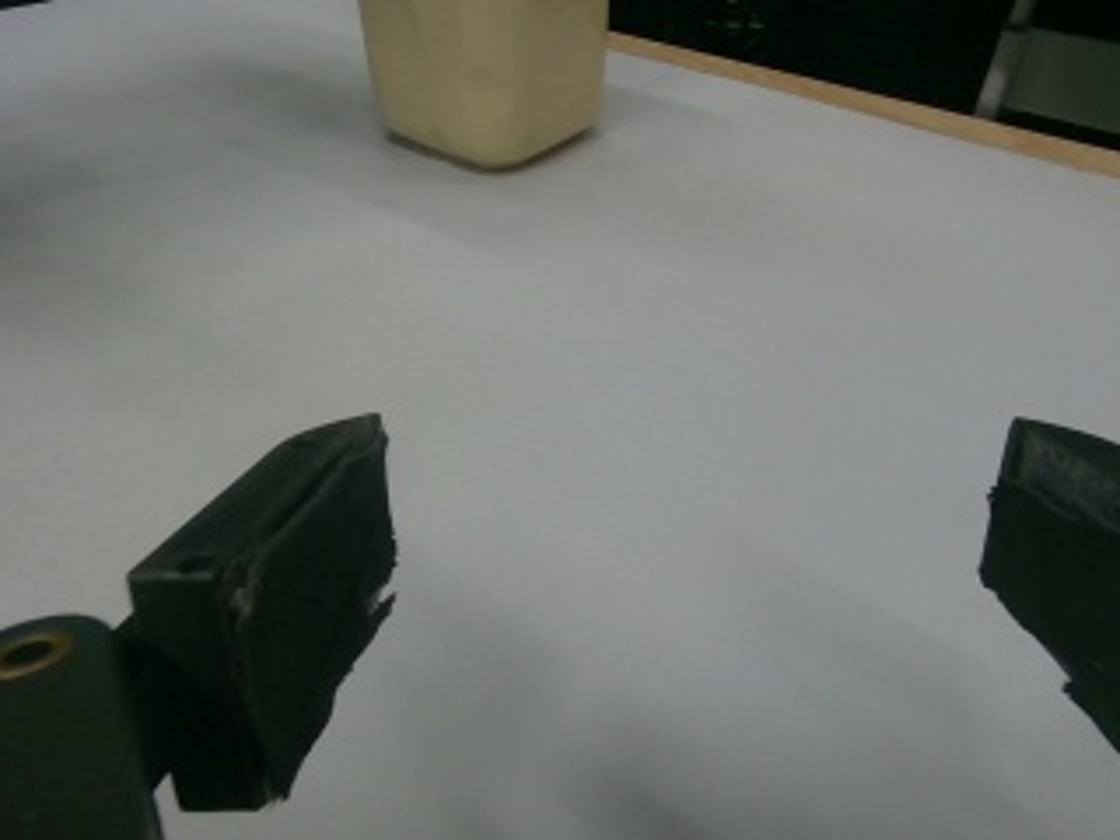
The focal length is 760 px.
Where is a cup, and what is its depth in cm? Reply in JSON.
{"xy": [484, 68], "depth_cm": 28.7}
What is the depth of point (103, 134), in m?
0.34
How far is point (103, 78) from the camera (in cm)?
39.1
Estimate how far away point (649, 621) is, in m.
0.16
